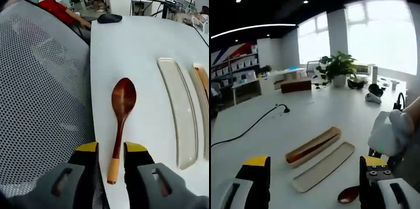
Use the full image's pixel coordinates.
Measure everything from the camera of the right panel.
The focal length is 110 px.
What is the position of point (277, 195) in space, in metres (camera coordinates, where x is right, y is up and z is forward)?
(-0.106, -0.244, 0.197)

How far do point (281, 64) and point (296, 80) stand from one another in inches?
215.00

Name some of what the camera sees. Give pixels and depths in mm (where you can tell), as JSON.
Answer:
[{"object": "black cable", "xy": [249, 127]}, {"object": "empty cream tray", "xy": [324, 166], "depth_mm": 290}, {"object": "potted plant", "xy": [338, 69], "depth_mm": 988}]

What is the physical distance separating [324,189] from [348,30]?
10.096 feet

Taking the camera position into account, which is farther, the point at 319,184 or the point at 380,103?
the point at 380,103

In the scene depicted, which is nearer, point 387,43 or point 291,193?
point 291,193

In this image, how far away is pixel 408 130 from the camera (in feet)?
0.34

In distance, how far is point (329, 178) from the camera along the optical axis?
0.25 meters

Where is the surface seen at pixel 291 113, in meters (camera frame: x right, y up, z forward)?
(-0.143, -0.051, 0.634)

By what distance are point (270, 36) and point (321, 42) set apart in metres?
3.71

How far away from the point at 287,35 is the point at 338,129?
577.5 centimetres

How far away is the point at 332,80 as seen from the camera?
1053 mm

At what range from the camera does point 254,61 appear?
4650 millimetres

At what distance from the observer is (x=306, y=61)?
414.6cm

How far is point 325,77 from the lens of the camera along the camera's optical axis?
975 mm

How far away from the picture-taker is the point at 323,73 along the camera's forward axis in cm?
98.8

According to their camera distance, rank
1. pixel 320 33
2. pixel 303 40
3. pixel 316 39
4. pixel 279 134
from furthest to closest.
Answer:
pixel 303 40
pixel 316 39
pixel 320 33
pixel 279 134
